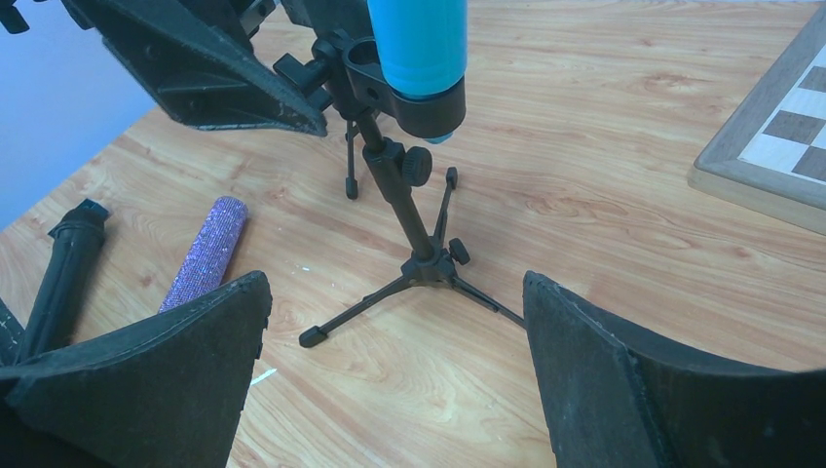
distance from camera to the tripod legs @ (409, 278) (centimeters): 32.9
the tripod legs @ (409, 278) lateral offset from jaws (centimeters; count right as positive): 0.6
